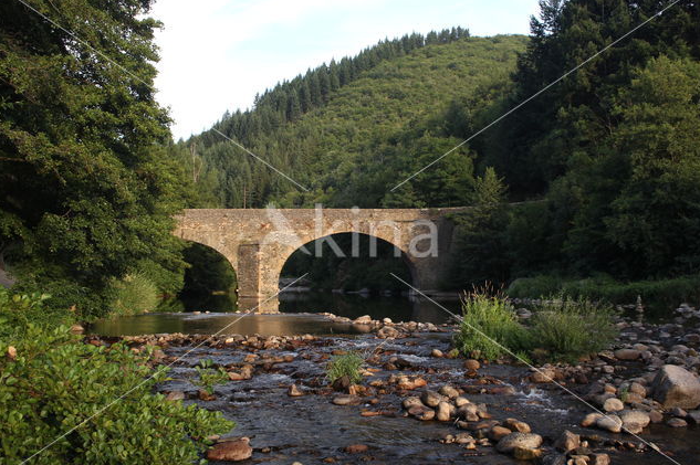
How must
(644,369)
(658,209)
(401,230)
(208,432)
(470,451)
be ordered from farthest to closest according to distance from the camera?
(401,230), (658,209), (644,369), (470,451), (208,432)

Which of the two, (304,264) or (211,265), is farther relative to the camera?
(304,264)

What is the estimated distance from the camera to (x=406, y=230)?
97.3 feet

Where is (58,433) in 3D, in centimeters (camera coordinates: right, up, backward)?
(-178, -123, -346)

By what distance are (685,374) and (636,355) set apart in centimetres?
257

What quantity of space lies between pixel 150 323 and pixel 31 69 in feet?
28.1

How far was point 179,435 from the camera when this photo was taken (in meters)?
3.53

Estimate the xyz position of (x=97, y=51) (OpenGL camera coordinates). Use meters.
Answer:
(-4.78, 3.44, -10.77)

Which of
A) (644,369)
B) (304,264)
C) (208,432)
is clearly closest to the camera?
(208,432)

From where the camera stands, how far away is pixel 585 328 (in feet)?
29.9

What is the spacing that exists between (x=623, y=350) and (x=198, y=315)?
13.1 meters

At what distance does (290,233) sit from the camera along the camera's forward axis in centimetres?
2783

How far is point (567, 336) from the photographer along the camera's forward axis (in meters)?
8.77

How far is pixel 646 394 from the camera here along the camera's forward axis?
6.54 meters

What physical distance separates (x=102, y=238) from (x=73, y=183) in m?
1.22

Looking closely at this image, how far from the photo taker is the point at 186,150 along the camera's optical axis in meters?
57.1

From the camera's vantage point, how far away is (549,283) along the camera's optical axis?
21541 mm

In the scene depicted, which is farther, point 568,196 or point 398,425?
point 568,196

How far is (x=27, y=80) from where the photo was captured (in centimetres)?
924

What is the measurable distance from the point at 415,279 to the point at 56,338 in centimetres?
2841

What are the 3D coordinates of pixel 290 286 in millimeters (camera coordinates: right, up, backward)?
(-4900, -4444, -46625)

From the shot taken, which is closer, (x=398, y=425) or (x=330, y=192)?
(x=398, y=425)

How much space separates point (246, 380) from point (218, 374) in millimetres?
3764
